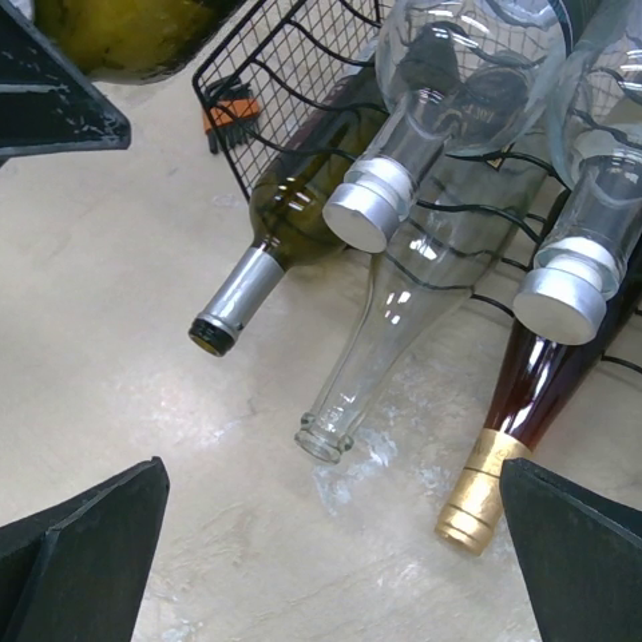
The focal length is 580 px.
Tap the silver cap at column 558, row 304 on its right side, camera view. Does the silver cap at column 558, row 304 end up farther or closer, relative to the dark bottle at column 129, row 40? closer
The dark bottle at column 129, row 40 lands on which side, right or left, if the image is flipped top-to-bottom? left
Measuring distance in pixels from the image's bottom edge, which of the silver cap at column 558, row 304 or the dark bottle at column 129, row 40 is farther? the dark bottle
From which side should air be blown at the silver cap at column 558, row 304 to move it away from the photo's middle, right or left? left
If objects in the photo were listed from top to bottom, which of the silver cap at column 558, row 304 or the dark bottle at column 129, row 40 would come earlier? the dark bottle
